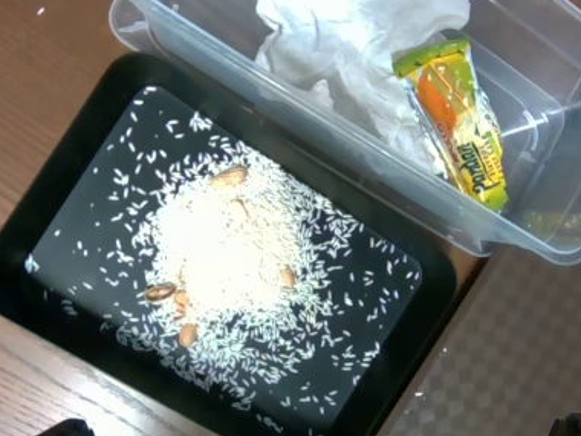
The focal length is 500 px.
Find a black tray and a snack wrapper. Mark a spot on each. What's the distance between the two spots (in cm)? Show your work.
Black tray: pixel (22, 296), depth ≈ 33.2 cm
Snack wrapper: pixel (447, 97), depth ≈ 33.9 cm
Difference across the image ≈ 31.8 cm
Depth difference = 33.9 - 33.2 = 0.7 cm
Straight-line distance = √(difference across the image² + depth difference²) = √(31.8² + 0.7²) = 31.8 cm
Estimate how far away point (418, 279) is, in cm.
38.5
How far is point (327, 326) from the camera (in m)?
0.374
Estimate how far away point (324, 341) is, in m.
0.374
